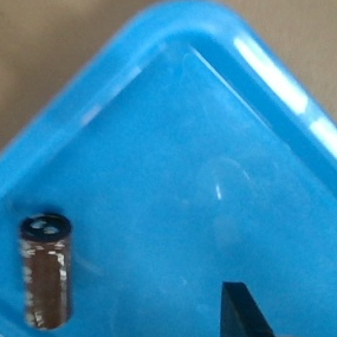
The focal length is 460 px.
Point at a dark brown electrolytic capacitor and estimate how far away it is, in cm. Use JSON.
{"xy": [46, 271], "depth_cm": 24.7}
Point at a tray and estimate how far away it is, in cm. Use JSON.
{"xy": [264, 188], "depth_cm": 26.0}
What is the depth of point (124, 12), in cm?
22.5
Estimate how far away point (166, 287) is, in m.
0.285
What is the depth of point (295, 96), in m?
0.208
